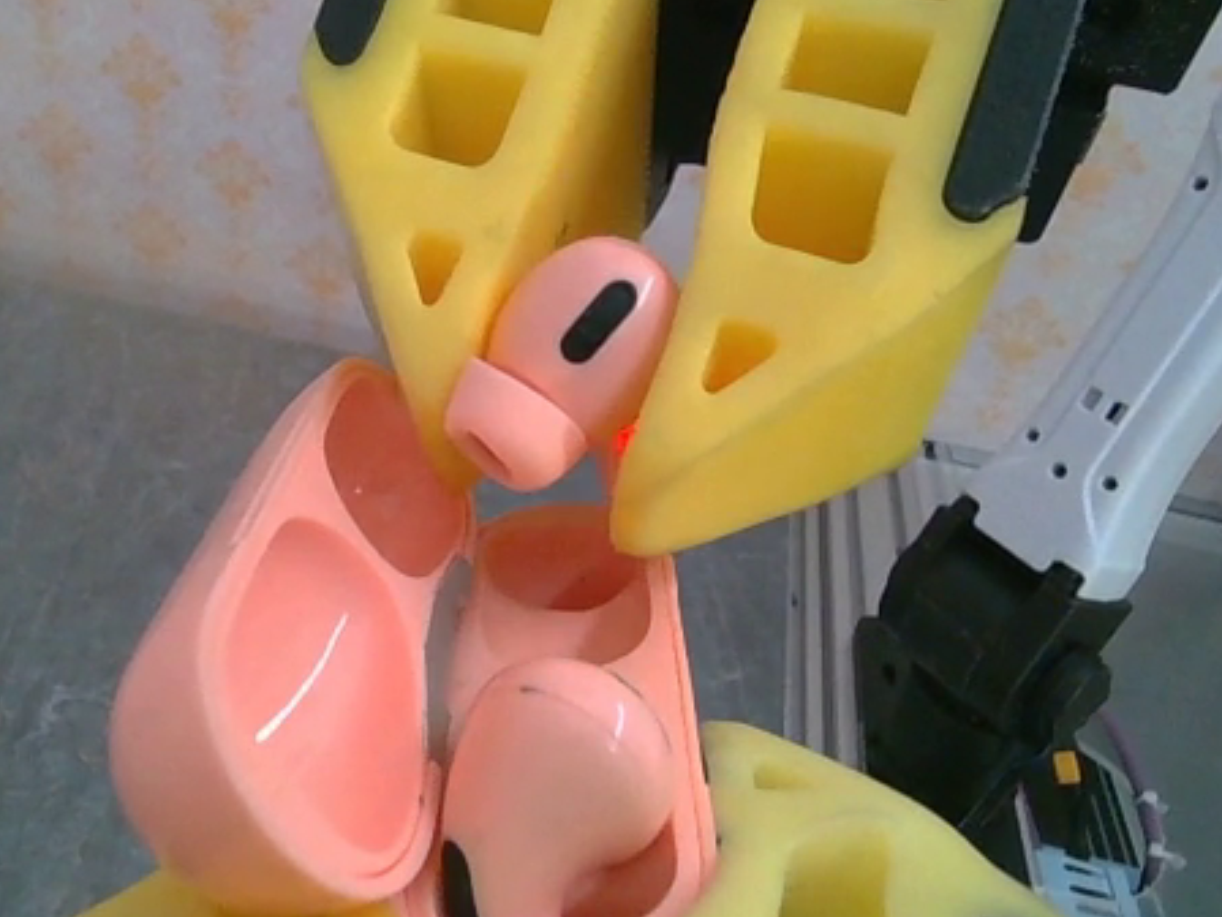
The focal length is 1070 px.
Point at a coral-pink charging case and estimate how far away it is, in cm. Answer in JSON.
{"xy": [276, 782], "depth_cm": 5.8}
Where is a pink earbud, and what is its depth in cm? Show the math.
Location: (556, 387)
Endpoints: (496, 480), (639, 245)
Size in pixels = √((639 − 496)² + (480 − 245)²) = 275 px
True size ≈ 2.2 cm
Depth = focal length × true size / size in pixels = 1070 × 2.2 / 275 = 8.6 cm
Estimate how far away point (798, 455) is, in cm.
9.1
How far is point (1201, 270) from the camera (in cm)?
38.2
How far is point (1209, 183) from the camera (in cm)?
38.5
